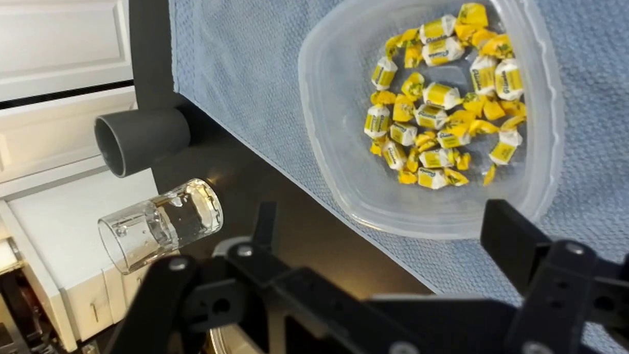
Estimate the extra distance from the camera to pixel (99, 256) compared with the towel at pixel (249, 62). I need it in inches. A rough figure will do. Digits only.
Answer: 51
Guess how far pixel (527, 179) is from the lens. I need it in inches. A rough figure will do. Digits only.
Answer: 9
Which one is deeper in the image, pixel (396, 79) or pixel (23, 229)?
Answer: pixel (23, 229)
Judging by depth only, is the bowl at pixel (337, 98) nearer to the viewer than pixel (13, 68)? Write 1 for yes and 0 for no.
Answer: 1
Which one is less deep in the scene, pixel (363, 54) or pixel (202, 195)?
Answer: pixel (363, 54)
